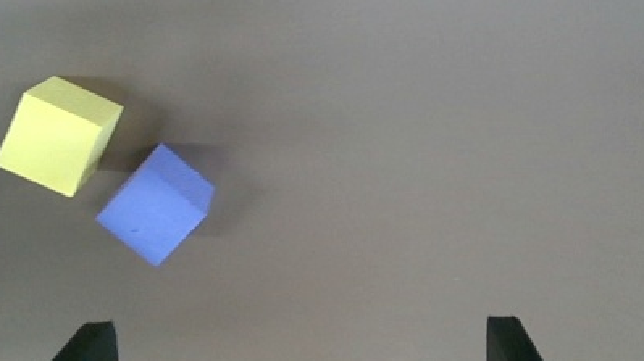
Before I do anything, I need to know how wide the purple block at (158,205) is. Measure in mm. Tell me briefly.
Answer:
Roughly 76 mm.
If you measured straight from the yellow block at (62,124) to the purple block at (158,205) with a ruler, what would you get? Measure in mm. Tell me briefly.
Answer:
Roughly 92 mm in a straight line.
